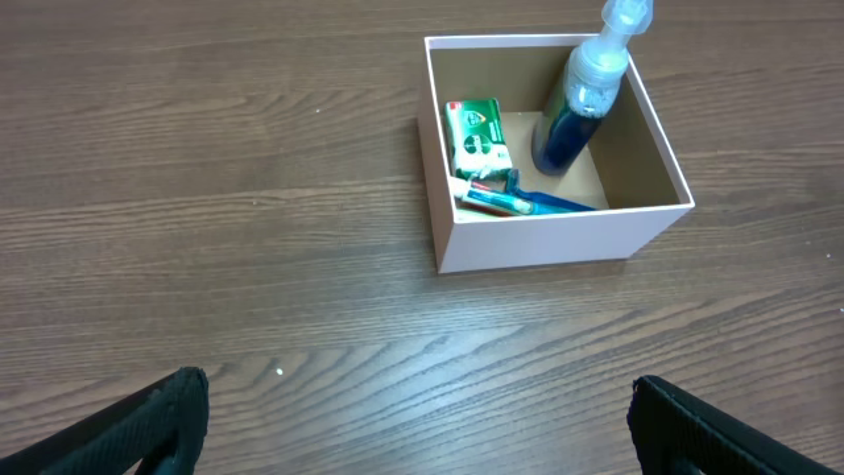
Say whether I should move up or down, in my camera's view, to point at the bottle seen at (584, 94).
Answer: Up, as the camera sees it.
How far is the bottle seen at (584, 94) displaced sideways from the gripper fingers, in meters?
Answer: 0.135 metres right to line up with the bottle seen at (584, 94).
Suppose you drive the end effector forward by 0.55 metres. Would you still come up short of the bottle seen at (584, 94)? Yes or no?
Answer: no
